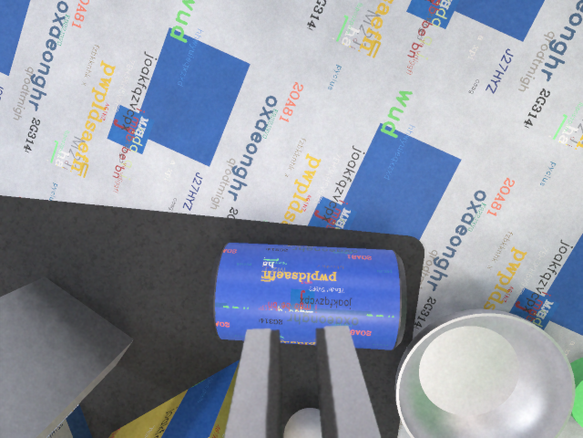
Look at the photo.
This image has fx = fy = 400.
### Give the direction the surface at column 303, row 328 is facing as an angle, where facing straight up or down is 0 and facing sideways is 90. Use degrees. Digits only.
19

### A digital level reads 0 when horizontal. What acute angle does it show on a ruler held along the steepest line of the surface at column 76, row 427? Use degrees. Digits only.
90

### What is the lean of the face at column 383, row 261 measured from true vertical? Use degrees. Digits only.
24

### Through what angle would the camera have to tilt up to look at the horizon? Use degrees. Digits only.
79

